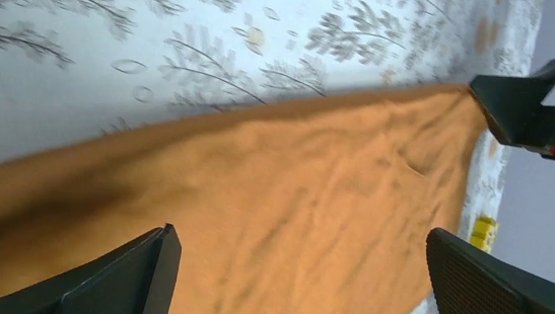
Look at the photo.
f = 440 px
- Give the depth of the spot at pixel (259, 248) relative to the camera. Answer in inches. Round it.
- 9 in
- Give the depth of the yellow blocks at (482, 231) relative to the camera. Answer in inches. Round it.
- 22 in
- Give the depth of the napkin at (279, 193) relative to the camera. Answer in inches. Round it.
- 9 in
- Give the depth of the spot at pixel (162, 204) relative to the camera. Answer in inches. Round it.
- 7 in
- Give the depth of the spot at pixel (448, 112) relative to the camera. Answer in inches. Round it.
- 15 in
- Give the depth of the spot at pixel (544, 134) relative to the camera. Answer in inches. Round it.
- 15 in
